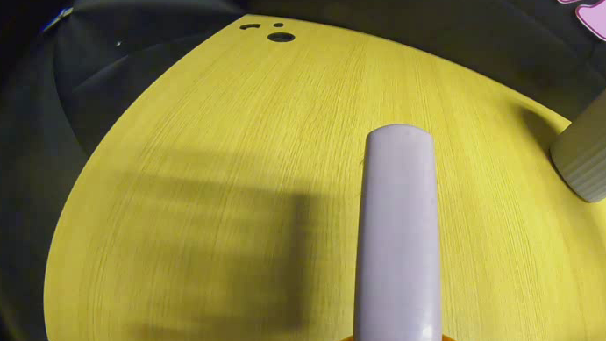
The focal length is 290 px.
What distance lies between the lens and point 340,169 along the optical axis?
0.33m

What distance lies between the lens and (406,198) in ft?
0.38

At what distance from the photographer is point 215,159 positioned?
1.040ft

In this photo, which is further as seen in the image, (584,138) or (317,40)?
(317,40)

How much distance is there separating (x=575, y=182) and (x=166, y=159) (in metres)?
0.69

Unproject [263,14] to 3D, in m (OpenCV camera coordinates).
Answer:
(-0.138, -0.449, 0.616)

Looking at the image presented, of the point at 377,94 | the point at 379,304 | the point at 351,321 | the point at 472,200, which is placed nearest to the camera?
the point at 379,304

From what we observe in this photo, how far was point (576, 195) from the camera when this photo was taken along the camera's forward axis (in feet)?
1.18

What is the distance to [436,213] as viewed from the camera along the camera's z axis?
4.49 inches

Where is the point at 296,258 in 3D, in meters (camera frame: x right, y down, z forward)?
(-0.009, 0.091, 0.251)

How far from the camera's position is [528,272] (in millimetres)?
251

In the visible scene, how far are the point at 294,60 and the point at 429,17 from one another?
324 millimetres

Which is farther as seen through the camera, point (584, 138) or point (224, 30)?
point (224, 30)

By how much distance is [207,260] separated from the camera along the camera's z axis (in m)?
0.24

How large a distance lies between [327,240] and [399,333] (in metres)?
0.18

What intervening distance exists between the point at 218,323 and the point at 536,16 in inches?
30.57

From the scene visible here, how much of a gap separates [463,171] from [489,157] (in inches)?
3.37

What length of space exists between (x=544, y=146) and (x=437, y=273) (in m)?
0.58

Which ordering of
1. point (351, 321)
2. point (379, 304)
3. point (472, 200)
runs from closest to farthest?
point (379, 304) → point (351, 321) → point (472, 200)

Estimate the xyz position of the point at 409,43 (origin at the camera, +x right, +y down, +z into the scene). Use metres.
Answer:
(0.227, -0.362, 0.587)

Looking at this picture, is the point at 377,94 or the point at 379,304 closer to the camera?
the point at 379,304

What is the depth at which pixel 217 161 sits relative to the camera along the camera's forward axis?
0.32 meters

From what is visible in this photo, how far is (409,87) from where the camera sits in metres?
0.47
